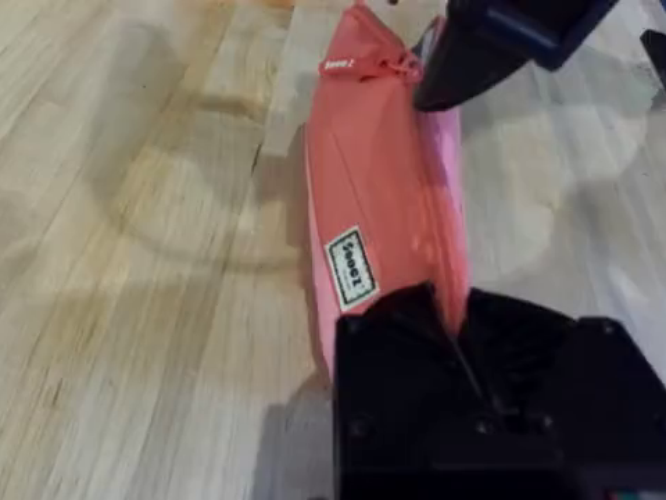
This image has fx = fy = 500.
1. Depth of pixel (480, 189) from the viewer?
Approx. 35.7 centimeters.
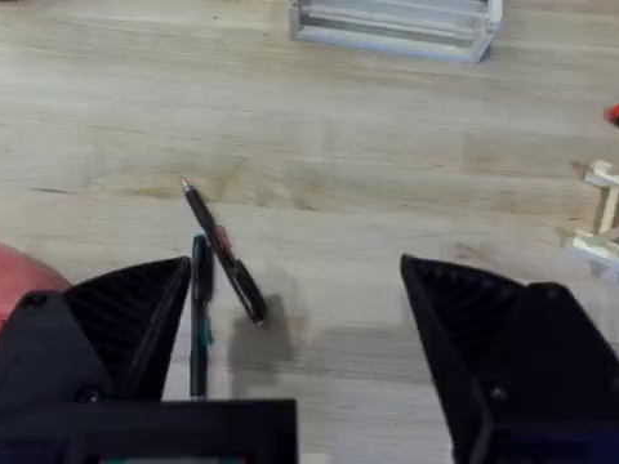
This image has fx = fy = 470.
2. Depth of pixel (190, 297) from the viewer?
Approx. 38.3 centimeters.
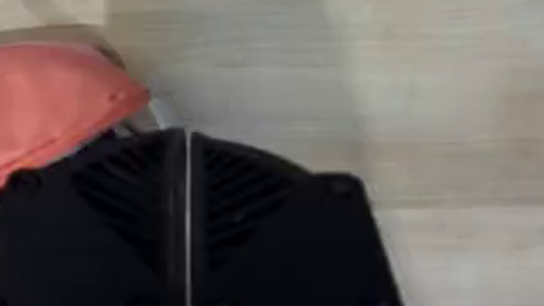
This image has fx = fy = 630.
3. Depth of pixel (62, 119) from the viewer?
Approx. 24.8 centimeters.
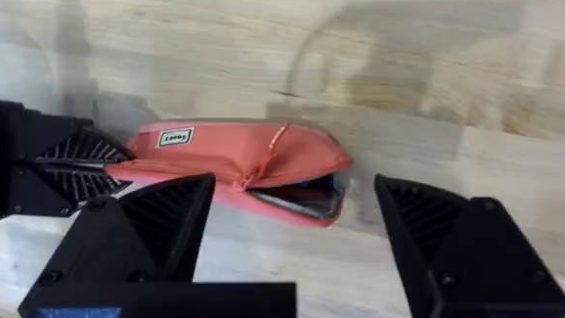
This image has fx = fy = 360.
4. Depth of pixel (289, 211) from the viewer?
Approx. 30.3 centimeters.
